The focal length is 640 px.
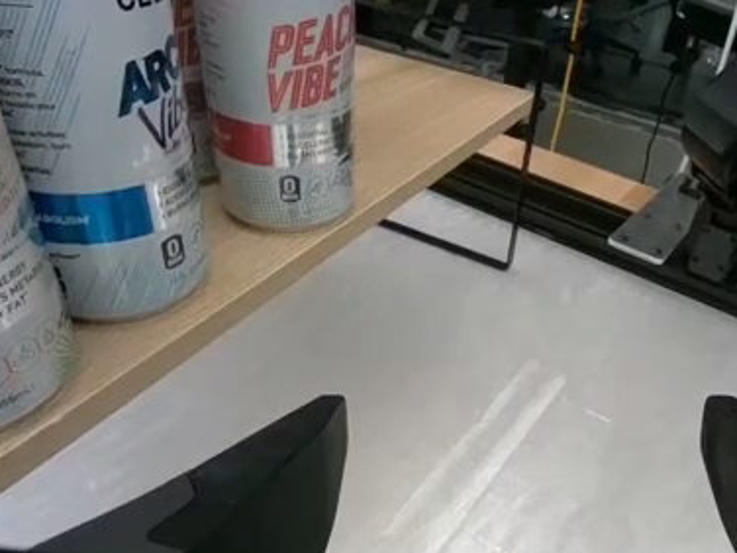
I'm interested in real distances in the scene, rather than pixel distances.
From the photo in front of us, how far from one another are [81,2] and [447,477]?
0.927 ft

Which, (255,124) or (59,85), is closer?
(59,85)

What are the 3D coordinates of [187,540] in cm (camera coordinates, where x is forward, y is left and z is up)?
(6.2, 1.7, -2.5)

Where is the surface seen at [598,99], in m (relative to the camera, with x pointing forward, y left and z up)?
(3.011, -1.126, 0.869)

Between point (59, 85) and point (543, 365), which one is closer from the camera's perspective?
point (59, 85)

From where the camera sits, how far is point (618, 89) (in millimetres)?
2982

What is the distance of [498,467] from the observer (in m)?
0.357

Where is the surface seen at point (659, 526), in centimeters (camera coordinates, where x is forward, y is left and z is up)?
(32.2, -15.9, -13.7)

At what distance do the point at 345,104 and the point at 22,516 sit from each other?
10.38 inches

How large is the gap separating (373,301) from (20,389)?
0.321 metres

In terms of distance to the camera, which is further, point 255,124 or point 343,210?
point 343,210

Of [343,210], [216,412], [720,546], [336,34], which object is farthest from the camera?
[216,412]

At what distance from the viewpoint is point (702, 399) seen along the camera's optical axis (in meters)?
0.398

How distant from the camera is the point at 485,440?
374mm

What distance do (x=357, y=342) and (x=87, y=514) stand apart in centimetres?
18.9

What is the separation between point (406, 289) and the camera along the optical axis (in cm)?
50.0

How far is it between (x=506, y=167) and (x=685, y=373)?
11.75 inches

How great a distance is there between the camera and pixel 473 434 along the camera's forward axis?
0.378 metres

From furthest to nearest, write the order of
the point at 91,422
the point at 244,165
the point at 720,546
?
the point at 720,546
the point at 244,165
the point at 91,422

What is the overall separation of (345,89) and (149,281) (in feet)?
0.334

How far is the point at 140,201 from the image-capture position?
0.658ft

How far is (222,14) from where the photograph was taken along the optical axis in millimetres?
224

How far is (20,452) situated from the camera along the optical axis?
7.16 inches
